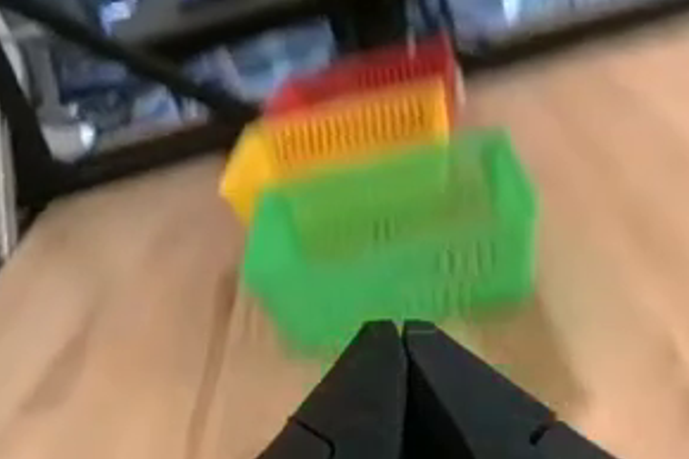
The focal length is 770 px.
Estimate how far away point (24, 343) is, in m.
0.509
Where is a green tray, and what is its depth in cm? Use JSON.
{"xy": [371, 253], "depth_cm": 37.5}
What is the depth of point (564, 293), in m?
0.389
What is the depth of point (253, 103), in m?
0.729
